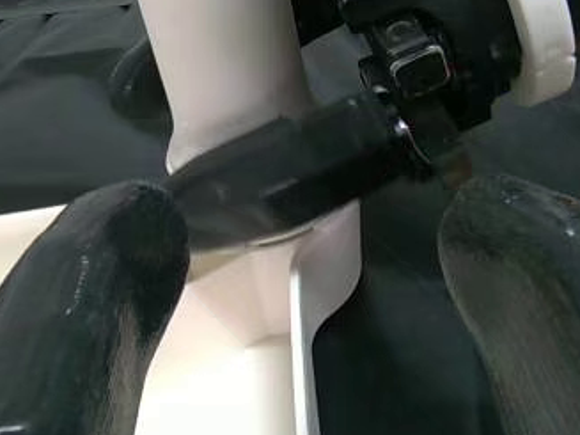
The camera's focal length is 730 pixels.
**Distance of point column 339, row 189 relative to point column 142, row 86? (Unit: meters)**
0.082

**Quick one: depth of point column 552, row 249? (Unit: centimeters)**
7.5

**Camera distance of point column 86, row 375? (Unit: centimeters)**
6.2

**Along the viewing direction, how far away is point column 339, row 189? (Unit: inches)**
6.8

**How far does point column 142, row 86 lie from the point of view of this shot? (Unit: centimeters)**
21.9

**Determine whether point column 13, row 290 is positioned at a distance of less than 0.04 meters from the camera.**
no

